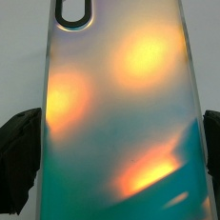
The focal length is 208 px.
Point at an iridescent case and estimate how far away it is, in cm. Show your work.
Pixel: (120, 124)
Endpoints: (43, 114), (200, 114)
Size in pixels = 200 - 43 = 157 px
True size ~ 6.5 cm
Distance from the camera = focal length * true size / size in pixels = 208 * 6.5 / 157 = 8.6 cm
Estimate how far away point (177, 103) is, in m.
0.087
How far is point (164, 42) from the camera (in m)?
0.096
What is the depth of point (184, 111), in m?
0.086
